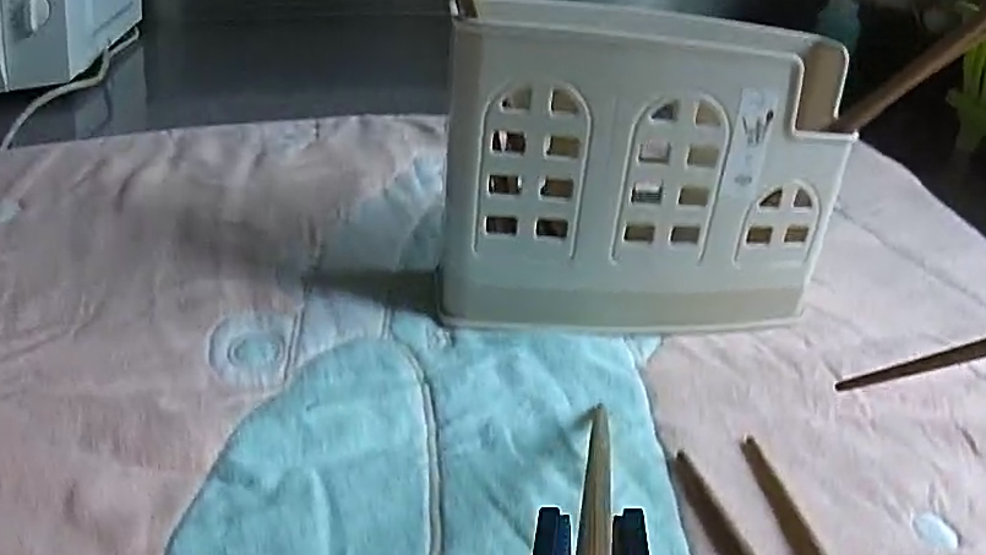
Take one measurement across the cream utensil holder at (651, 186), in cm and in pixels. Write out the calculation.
Physical size: about 15.5 cm
Edge pixels: (640, 331), (657, 13)
Apparent size = sqrt((657 - 640)^2 + (331 - 13)^2) = 318 px
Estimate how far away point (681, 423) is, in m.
0.317
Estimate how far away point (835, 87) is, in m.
0.355
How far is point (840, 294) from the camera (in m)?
0.430
